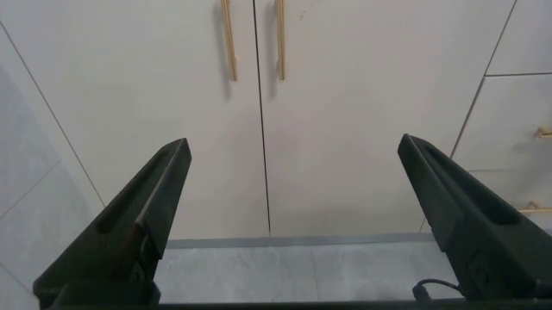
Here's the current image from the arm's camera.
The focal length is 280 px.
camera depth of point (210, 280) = 0.770 m
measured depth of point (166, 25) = 0.431 m
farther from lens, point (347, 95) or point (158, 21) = point (347, 95)
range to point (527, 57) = 0.474 m
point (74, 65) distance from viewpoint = 0.465 m
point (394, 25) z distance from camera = 0.438 m
